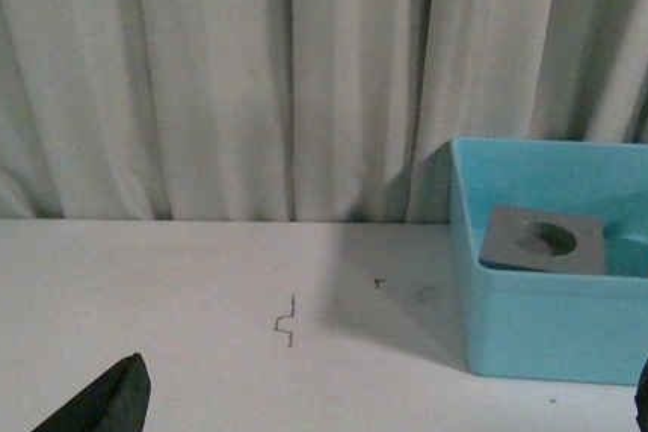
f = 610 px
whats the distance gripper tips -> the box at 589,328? Around 368 millimetres to the box at 589,328.
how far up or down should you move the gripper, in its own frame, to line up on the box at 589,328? Move the gripper 198 millimetres down.
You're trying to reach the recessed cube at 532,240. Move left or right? The recessed cube at 532,240? right.
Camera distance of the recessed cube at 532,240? About 484 millimetres from the camera.
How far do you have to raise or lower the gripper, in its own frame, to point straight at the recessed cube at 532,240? Move 177 millimetres down.
